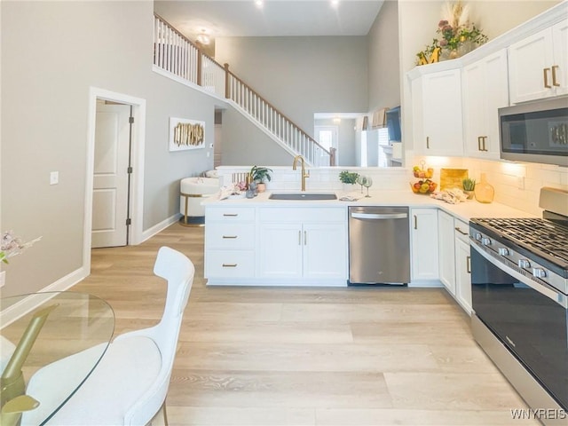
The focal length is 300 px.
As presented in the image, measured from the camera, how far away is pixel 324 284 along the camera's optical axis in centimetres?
328

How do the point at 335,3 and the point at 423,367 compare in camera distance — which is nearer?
the point at 423,367

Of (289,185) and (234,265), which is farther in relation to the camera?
(289,185)

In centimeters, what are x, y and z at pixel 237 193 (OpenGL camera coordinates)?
(-53, 22, -345)

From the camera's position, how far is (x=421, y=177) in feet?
12.0

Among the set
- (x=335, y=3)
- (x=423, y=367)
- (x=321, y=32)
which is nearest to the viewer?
(x=423, y=367)

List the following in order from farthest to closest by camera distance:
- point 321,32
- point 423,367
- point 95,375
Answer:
point 321,32 → point 423,367 → point 95,375

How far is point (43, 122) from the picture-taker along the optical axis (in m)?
2.79

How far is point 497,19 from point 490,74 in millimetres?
993

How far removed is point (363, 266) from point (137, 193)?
359cm

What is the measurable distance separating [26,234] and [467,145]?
4.20 meters

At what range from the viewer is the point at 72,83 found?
10.3ft

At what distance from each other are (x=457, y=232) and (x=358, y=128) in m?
7.15

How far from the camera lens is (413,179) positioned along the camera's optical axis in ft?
12.4

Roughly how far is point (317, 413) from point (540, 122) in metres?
2.13

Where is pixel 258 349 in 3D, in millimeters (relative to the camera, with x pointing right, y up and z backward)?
(-185, -995, -2199)

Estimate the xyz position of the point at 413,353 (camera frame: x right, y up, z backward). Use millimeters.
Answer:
(911, -992, -2125)

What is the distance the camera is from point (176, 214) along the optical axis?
20.2 ft

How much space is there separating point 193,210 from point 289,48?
5.71m

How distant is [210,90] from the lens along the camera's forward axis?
23.9 feet

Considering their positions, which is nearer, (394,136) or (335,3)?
(394,136)

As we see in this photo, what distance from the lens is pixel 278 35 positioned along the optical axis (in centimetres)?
848

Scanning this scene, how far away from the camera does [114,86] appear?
3.92 meters
